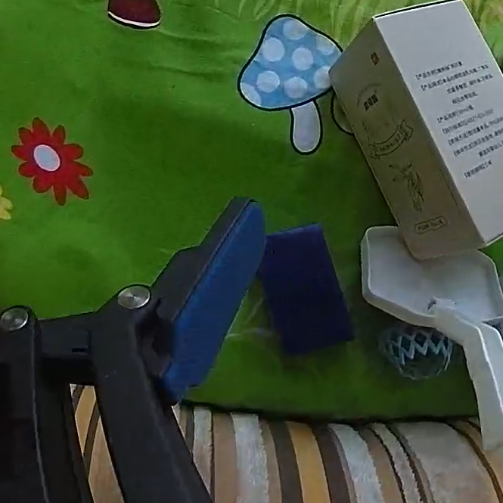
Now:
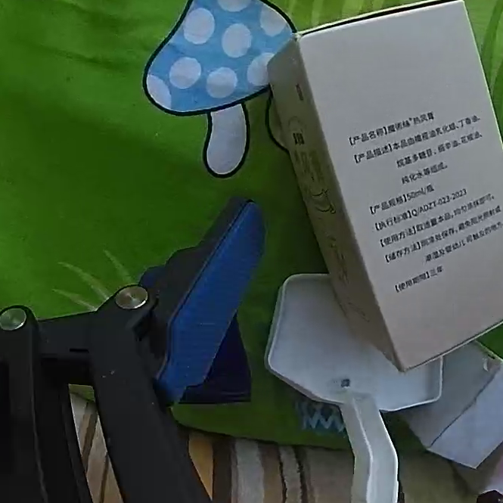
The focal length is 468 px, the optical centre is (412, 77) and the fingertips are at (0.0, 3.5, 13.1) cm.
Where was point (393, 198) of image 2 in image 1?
[450, 112]
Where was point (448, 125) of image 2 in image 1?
[472, 69]
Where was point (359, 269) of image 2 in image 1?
[438, 169]
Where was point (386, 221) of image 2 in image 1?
[449, 127]
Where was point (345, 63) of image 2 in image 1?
[403, 32]
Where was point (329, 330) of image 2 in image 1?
[408, 270]
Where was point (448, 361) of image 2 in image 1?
out of view
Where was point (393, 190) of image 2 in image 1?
[449, 107]
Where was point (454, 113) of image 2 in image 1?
[474, 62]
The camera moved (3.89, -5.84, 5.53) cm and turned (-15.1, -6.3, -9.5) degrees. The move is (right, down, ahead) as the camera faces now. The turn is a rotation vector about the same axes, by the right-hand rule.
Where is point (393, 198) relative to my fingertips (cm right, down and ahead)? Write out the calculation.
Match in image 1: (450, 112)
Lens distortion: small
With the camera's turn undone = (450, 112) rotated by (15.1, 6.3, 9.5) degrees = (507, -2)
Disparity in y = -2 - 198 = -200 px
Pixels from centre = -2 - 77 = -79 px
Depth = (focal length × move down - pixels from centre × move ahead) / disparity = (468 × (-5.84) - (-79) × 5.53) / (-200) = (-2733.12 - (-436.87)) / (-200) = -2296.25 / (-200) = 11.5 cm
Right of the camera = (x - centre x) × depth / focal length = (393 - 412) × 11.5 / 468 = -0.5 cm
Down from the camera = (y - centre y) × depth / focal length = (198 - 77) × 11.5 / 468 = 3.0 cm
Offset = (right, down, depth) - fingertips = (-0.5, 3.0, 11.5) - (0.0, 3.5, 13.1) = (-0.5, -0.5, -1.6) cm
Between the fingers? yes
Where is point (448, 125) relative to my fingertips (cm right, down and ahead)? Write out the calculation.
Match in image 1: (472, 69)
Lens distortion: small
With the camera's turn undone = (472, 69) rotated by (15.1, 6.3, 9.5) degrees = (540, -44)
Disparity in y = -44 - 125 = -169 px
Pixels from centre = -44 - 77 = -121 px
Depth = (focal length × move down - pixels from centre × move ahead) / disparity = (468 × (-5.84) - (-121) × 5.53) / (-169) = (-2733.12 - (-669.13)) / (-169) = -2063.99 / (-169) = 12.2 cm
Right of the camera = (x - centre x) × depth / focal length = (448 - 412) × 12.2 / 468 = 0.9 cm
Down from the camera = (y - centre y) × depth / focal length = (125 - 77) × 12.2 / 468 = 1.3 cm
Offset = (right, down, depth) - fingertips = (0.9, 1.3, 12.2) - (0.0, 3.5, 13.1) = (0.9, -2.2, -0.9) cm
Between the fingers? no
